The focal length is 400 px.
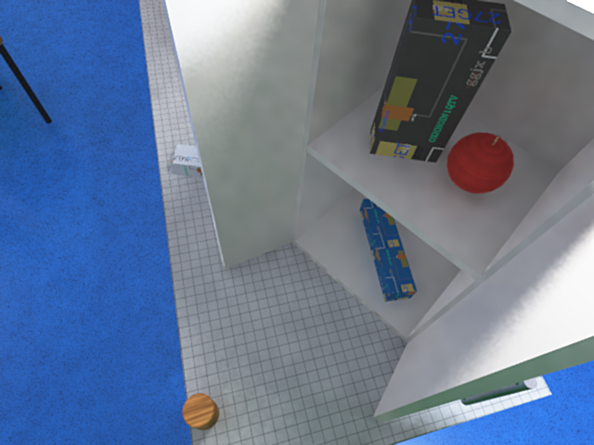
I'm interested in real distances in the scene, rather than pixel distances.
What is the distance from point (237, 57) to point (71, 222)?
5.369ft

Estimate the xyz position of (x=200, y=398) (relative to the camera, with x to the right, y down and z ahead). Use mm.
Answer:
(-129, 234, 530)

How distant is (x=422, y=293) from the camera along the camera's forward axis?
0.69 m

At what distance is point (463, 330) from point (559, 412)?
1.43 m

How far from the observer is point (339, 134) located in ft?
1.68

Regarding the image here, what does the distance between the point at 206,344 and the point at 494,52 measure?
545 millimetres

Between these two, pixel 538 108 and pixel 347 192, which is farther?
pixel 347 192

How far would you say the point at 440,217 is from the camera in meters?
0.46

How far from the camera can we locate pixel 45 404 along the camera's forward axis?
53.22 inches

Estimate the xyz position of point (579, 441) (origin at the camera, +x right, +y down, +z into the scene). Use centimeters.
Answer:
(99.2, 77.0, 140.0)

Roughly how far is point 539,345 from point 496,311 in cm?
10.5

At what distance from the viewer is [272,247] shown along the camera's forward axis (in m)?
0.71

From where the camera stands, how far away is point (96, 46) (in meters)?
2.28

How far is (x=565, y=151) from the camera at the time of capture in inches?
18.96

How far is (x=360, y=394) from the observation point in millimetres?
609

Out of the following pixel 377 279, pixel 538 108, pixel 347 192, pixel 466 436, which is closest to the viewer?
pixel 538 108

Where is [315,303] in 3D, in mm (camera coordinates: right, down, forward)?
(31, 138, 677)

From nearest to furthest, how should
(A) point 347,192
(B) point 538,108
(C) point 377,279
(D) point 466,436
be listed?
(B) point 538,108
(C) point 377,279
(A) point 347,192
(D) point 466,436

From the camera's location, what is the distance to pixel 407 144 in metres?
0.47

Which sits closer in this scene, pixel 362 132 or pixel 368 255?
pixel 362 132

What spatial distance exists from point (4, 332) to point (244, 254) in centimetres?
130.1

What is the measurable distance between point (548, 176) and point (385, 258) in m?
0.27
